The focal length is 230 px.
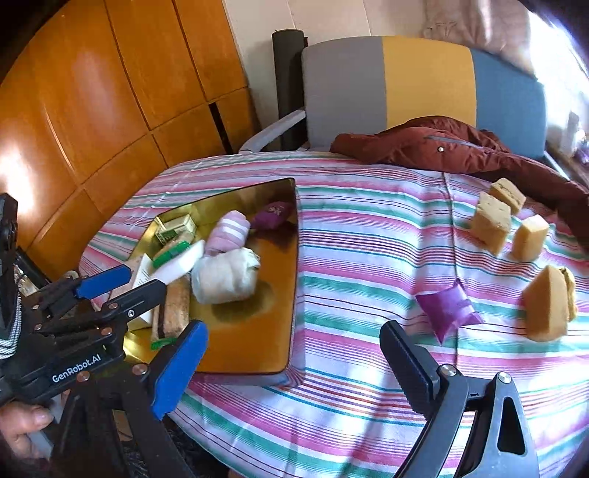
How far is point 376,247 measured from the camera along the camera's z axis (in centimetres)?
26.4

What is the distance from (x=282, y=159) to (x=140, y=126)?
28.64 inches

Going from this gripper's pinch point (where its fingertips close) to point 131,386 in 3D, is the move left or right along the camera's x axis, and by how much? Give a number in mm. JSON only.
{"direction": "left", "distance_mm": 58}

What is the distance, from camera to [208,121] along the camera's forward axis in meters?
0.989

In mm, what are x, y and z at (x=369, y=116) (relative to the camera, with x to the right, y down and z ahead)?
(314, -583, 767)

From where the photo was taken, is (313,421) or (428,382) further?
(313,421)

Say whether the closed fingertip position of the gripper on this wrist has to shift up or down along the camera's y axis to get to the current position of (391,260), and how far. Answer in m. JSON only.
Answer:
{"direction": "up", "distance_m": 0.034}

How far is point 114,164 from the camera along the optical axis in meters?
0.632

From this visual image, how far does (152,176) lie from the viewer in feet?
2.687

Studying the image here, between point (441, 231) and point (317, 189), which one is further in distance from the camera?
point (317, 189)

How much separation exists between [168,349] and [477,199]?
1.454 ft

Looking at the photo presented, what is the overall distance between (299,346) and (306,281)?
81 millimetres

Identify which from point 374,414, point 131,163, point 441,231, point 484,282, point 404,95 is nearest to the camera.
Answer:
point 374,414

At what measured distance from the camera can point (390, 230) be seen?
0.278 meters

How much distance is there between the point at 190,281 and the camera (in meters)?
0.284

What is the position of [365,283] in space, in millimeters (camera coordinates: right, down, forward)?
(78, 28, 236)

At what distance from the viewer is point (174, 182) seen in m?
0.599

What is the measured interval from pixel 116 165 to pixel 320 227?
2.883 feet

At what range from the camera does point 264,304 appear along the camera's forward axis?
251mm

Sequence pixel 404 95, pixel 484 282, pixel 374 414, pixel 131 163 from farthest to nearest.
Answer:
pixel 131 163 > pixel 404 95 > pixel 484 282 > pixel 374 414

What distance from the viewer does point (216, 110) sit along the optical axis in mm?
1001

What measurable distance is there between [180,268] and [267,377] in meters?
0.157

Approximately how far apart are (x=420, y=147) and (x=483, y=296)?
275 mm

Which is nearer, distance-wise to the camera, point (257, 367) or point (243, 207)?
point (257, 367)

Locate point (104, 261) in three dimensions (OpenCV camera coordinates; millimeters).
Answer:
(-463, 10, 411)

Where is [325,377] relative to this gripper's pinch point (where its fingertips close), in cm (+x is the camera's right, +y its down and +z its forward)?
(2.8, 6.9, 5.0)

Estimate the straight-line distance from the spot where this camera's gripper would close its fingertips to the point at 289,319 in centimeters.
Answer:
10.6
